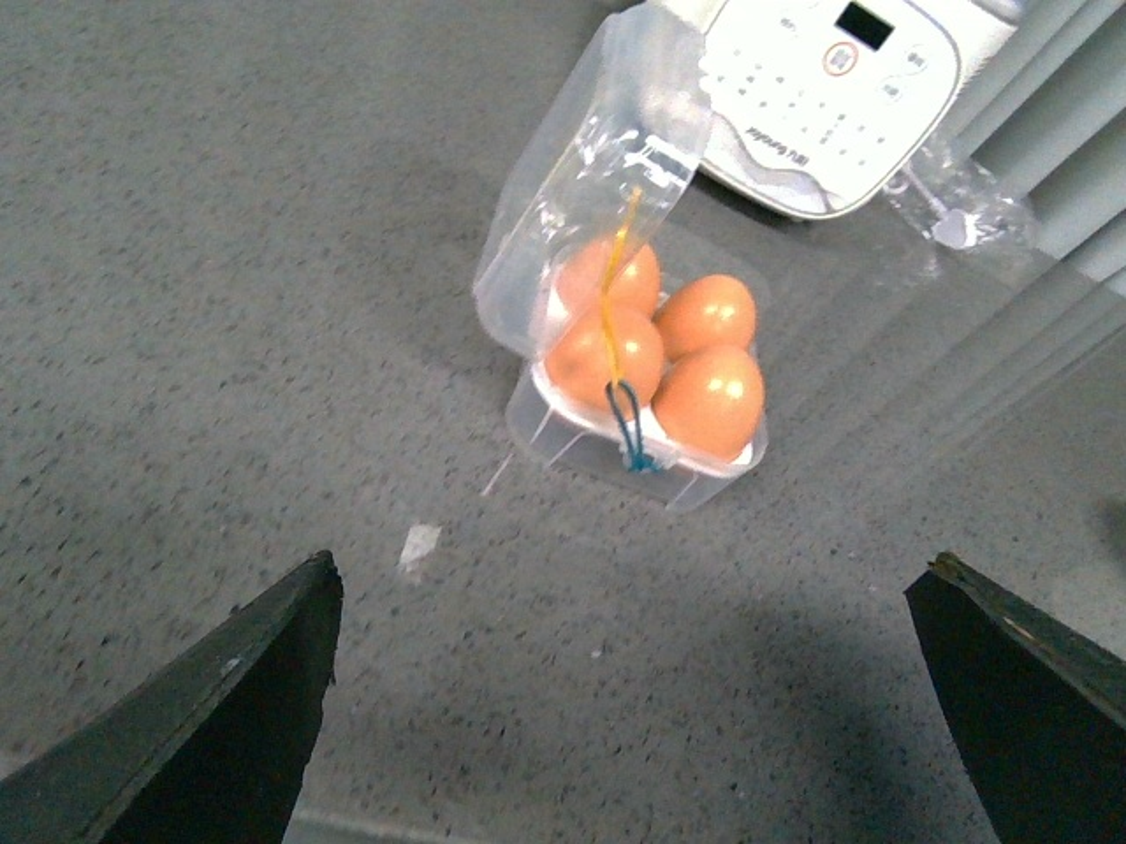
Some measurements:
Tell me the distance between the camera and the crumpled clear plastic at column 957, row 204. 63.8cm.
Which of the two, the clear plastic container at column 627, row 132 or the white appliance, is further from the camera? The white appliance.
